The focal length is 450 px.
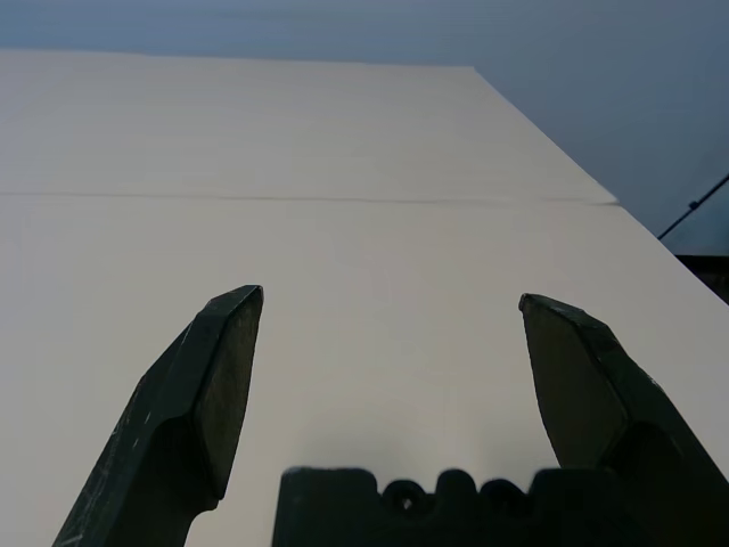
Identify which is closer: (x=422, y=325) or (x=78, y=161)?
(x=422, y=325)

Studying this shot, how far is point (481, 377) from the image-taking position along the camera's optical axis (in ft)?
0.722

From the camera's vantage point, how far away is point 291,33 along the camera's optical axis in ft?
2.314

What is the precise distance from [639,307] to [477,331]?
10.3cm

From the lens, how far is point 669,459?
0.230 feet

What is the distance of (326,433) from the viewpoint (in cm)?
19.6

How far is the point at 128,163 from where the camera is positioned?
0.420m

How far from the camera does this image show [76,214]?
344mm

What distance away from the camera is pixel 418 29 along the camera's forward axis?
0.735 meters

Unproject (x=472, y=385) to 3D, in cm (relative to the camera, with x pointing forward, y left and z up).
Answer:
(21.6, -5.5, -5.4)

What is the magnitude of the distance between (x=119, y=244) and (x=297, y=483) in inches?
11.87

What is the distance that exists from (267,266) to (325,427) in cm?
12.9

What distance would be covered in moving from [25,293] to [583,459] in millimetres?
307

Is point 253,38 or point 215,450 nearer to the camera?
point 215,450

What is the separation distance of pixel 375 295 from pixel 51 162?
1.170 feet

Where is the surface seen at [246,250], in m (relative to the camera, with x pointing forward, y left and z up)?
(0.308, 0.077, 0.016)

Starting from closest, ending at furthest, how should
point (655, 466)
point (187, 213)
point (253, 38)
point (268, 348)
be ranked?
point (655, 466)
point (268, 348)
point (187, 213)
point (253, 38)

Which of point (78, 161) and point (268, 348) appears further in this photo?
point (78, 161)

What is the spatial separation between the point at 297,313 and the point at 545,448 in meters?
0.143

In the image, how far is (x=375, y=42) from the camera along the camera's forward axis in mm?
732

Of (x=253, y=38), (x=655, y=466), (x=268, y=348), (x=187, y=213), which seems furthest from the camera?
(x=253, y=38)

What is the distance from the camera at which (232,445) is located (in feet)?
0.299

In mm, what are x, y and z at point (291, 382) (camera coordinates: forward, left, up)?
(219, 33, -54)
